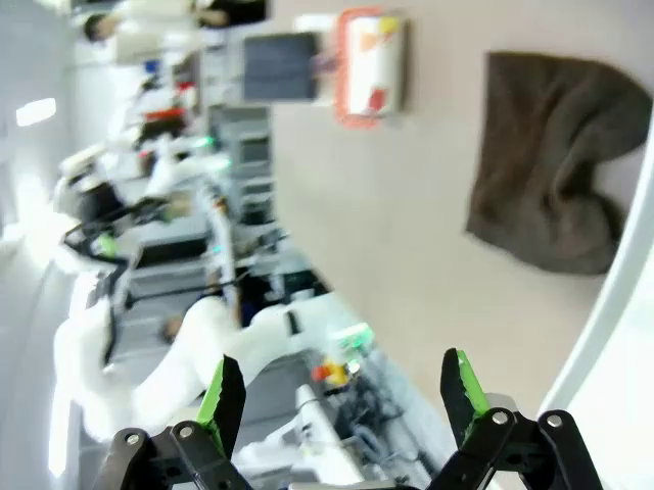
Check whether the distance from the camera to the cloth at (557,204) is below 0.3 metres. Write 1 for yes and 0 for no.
1
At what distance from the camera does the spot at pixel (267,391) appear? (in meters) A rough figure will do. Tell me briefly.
I'd estimate 3.7 metres.
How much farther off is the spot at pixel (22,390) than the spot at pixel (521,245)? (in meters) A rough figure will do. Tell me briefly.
Looks like 1.6 metres.
